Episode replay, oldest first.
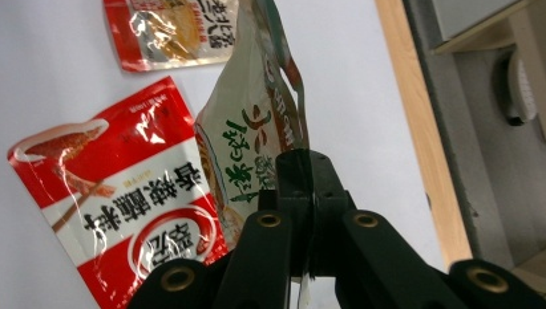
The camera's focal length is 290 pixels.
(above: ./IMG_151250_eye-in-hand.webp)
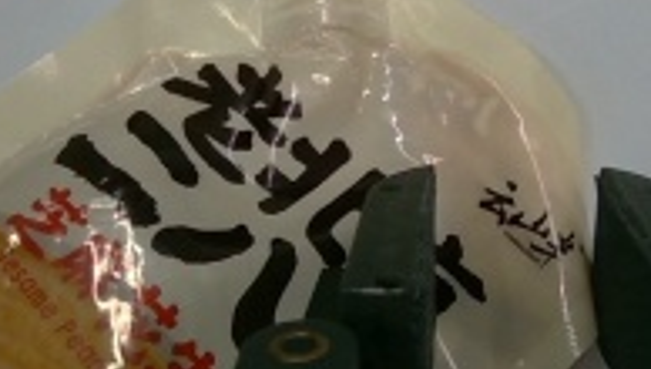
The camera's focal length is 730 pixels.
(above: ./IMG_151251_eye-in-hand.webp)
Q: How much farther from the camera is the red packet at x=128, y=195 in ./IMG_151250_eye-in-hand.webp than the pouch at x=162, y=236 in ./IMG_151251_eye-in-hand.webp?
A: 16.4 centimetres
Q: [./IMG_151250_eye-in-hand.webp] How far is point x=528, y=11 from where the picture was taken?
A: 107.1 centimetres
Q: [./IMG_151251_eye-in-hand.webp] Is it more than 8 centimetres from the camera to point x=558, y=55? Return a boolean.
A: true
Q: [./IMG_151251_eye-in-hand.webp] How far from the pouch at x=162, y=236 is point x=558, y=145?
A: 5.5 centimetres
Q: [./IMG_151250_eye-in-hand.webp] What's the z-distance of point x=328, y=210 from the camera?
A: 7.8 centimetres
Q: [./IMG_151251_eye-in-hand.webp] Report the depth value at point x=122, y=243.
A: 10.5 centimetres
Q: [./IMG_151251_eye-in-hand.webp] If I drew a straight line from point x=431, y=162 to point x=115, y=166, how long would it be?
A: 4.7 centimetres
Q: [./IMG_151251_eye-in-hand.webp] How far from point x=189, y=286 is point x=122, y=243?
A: 1.2 centimetres
